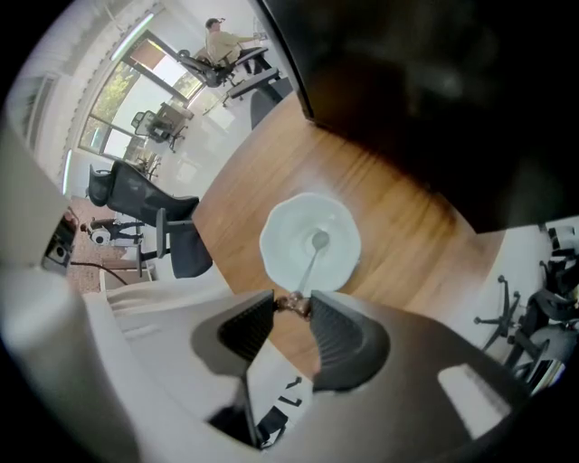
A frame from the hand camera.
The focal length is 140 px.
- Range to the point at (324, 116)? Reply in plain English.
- In this image, the depth of the point at (324, 116) is roughly 19.2 centimetres.
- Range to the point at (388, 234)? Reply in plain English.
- In this image, the depth of the point at (388, 234) is roughly 17.6 centimetres.
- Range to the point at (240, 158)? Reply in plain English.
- In this image, the depth of the point at (240, 158) is roughly 30.2 centimetres.
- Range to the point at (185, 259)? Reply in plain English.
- In this image, the depth of the point at (185, 259) is roughly 77.0 centimetres.
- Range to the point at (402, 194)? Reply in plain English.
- In this image, the depth of the point at (402, 194) is roughly 17.2 centimetres.
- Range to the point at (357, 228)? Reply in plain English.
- In this image, the depth of the point at (357, 228) is roughly 19.4 centimetres.
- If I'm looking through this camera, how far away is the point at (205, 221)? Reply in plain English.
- The depth of the point at (205, 221) is 32.5 centimetres.
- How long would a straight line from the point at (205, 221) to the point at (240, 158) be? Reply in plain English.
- The point at (240, 158) lies at a distance from the point at (205, 221) of about 18.5 centimetres.
